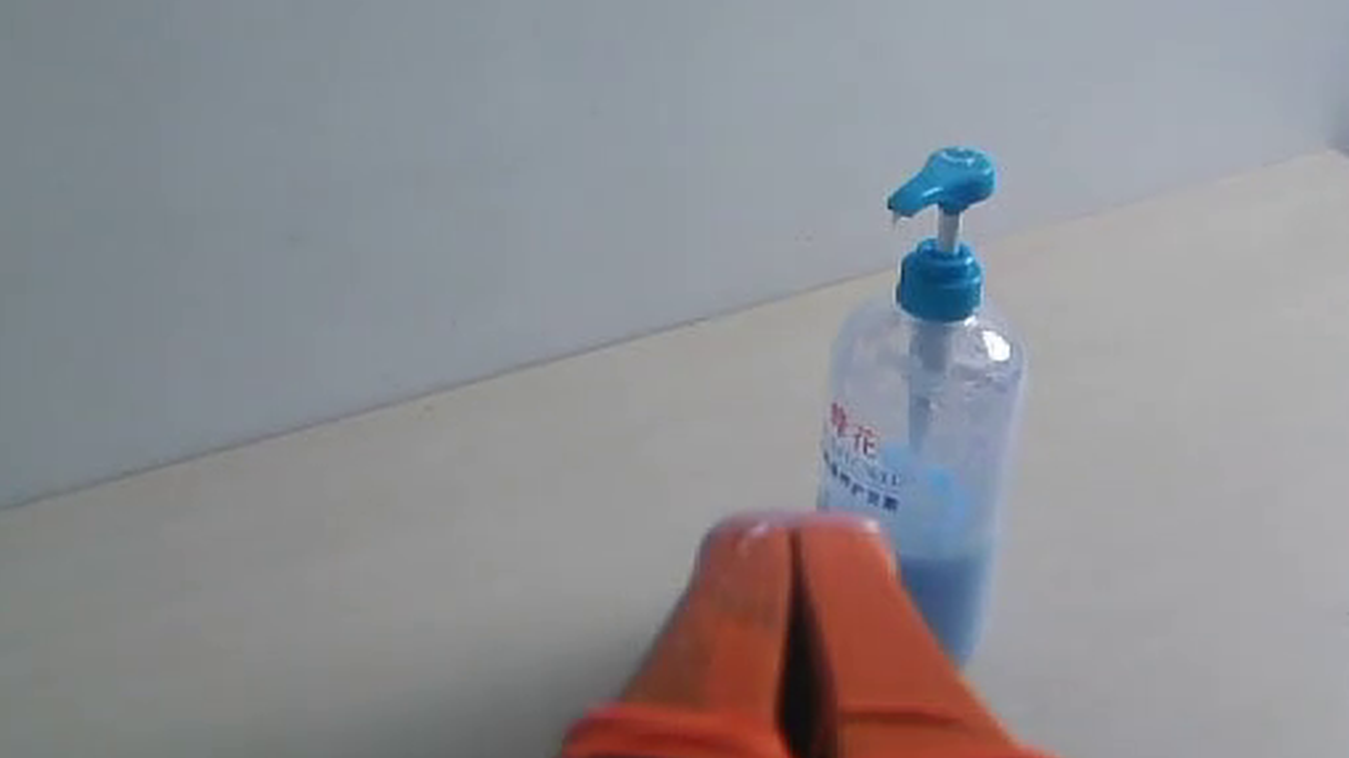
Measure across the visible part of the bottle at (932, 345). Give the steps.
Physical span ≈ 18.1 cm
Edge pixels: (896, 556), (966, 149)
Span in pixels = √((966 − 896)² + (556 − 149)²) = 413 px
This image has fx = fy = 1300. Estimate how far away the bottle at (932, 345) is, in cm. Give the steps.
Depth = focal length × physical span / span in pixels = 1300 × 18.1 / 413 = 57.0 cm
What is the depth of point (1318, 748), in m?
0.593
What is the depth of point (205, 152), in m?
0.639
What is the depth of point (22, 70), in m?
0.580
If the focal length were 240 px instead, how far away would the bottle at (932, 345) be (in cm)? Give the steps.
Depth = focal length × physical span / span in pixels = 240 × 18.1 / 413 = 10.5 cm
